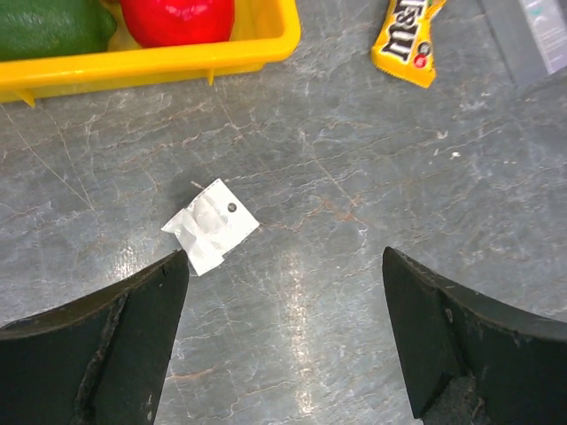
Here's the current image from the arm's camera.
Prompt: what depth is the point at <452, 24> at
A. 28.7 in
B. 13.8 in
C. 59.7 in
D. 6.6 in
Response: B

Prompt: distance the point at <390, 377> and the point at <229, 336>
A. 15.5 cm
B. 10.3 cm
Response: A

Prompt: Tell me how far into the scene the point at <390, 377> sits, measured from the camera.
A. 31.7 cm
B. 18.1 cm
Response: A

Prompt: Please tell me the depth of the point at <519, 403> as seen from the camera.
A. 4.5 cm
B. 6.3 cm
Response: B

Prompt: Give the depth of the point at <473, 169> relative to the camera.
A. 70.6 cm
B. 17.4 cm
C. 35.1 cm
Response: C

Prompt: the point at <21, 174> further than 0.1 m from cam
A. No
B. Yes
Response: B

